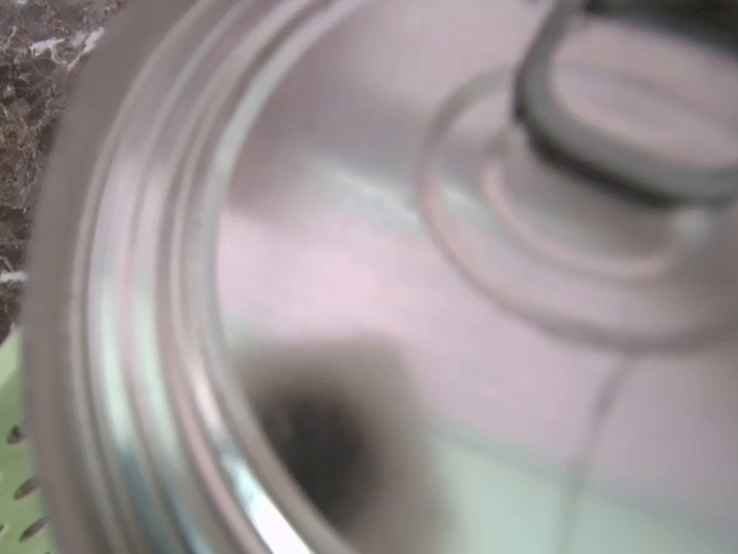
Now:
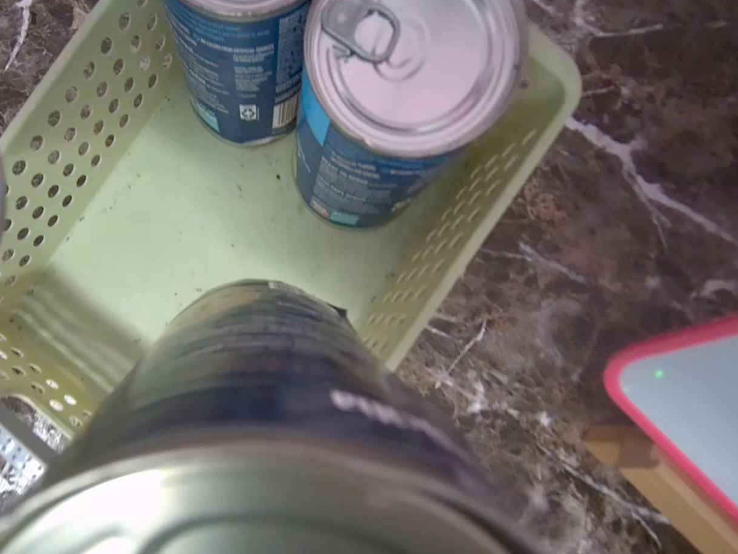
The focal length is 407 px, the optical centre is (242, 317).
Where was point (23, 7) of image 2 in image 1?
out of view
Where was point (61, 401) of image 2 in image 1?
out of view
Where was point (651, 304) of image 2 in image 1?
out of view
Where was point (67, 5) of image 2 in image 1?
out of view
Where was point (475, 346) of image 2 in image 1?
out of view
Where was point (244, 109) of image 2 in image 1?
out of view
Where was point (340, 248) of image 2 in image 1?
out of view
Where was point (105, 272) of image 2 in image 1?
out of view
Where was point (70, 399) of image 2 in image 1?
out of view
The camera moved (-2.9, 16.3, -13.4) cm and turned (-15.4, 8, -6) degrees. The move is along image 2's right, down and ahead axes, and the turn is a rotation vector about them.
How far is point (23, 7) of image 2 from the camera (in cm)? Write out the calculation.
Same point in image 1: out of view, so can't triangulate
Depth ≈ 29.0 cm
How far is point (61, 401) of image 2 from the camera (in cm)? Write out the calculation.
Same point in image 1: out of view, so can't triangulate
Depth ≈ 24.2 cm
